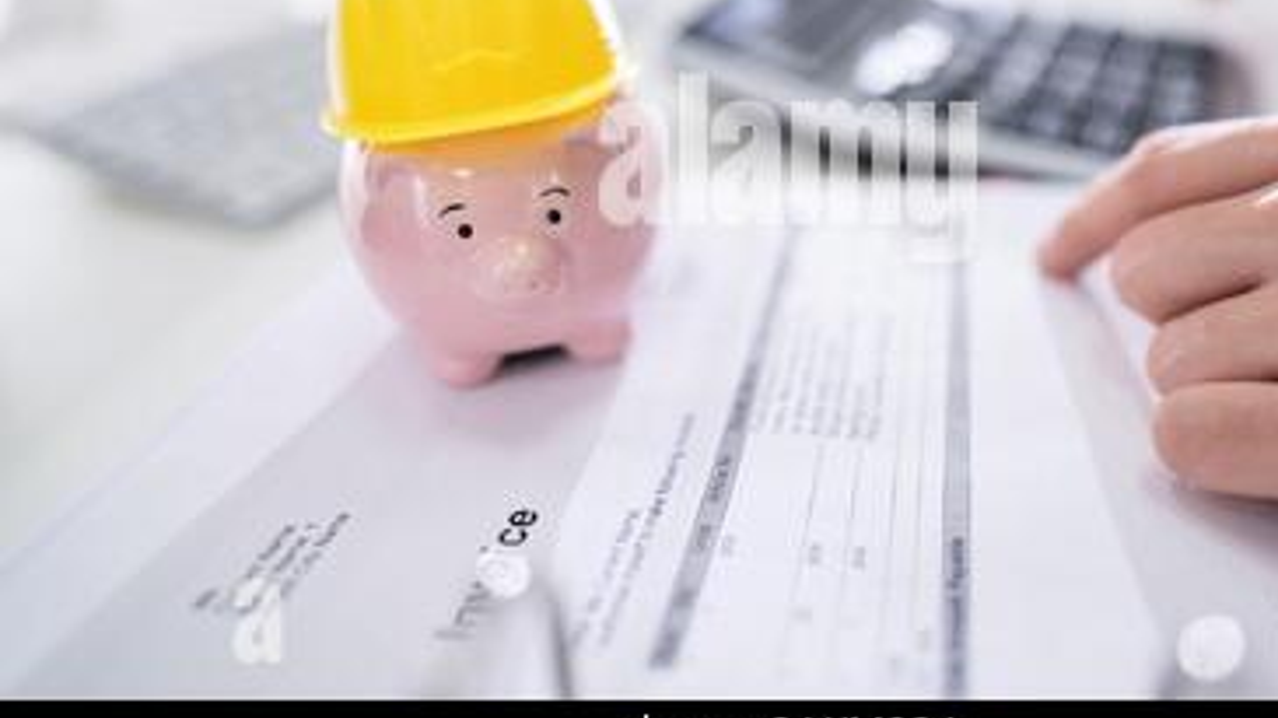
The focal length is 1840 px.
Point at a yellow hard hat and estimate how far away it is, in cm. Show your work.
Position in the image: (467, 29)
Endpoints: (330, 54), (607, 8)
Size in the image = sqrt((607 - 330)^2 + (54 - 8)^2) = 281 px
Actual size ≈ 5.4 cm
Depth = focal length * actual size / size in the image = 1840 * 5.4 / 281 = 35.4 cm
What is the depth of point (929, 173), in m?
0.493
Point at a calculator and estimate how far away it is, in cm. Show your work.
Position in the image: (954, 61)
Endpoints: (688, 26), (1241, 110)
Size in the image = sqrt((1241 - 688)^2 + (110 - 26)^2) = 559 px
Actual size ≈ 16.4 cm
Depth = focal length * actual size / size in the image = 1840 * 16.4 / 559 = 54.0 cm
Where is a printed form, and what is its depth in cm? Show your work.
Position in the image: (849, 488)
Endpoints: (568, 516), (1087, 474)
Size in the image = sqrt((1087 - 568)^2 + (516 - 474)^2) = 521 px
Actual size ≈ 10.0 cm
Depth = focal length * actual size / size in the image = 1840 * 10.0 / 521 = 35.3 cm
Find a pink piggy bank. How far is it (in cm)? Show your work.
Position in the image: (505, 236)
Endpoints: (358, 260), (646, 215)
Size in the image = sqrt((646 - 358)^2 + (260 - 215)^2) = 291 px
Actual size ≈ 5.8 cm
Depth = focal length * actual size / size in the image = 1840 * 5.8 / 291 = 36.7 cm
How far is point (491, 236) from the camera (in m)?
0.363
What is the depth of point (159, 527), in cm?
35.5
